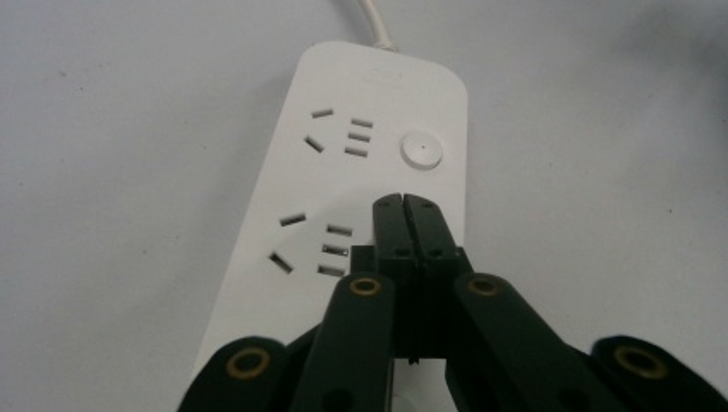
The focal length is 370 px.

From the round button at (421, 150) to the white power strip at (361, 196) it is 2.8 centimeters.
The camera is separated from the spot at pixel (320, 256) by 10.7 centimeters.
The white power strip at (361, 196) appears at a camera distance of 11.8 centimeters.
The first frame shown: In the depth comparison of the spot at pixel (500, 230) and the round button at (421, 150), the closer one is the round button at (421, 150).
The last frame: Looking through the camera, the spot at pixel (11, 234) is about 12.6 centimeters away.
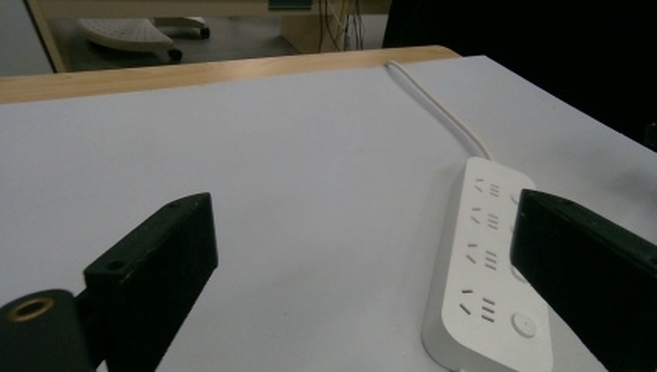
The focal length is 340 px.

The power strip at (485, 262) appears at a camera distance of 23.6 centimeters.
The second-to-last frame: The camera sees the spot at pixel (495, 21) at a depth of 21.9 centimeters.
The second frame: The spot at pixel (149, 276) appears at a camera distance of 6.7 centimeters.
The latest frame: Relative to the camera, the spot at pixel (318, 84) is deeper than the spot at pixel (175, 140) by 13.0 centimeters.
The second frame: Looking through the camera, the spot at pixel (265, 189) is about 29.5 centimeters away.
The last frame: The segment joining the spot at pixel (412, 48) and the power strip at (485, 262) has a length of 55.1 centimeters.
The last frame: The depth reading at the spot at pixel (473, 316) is 20.4 centimeters.
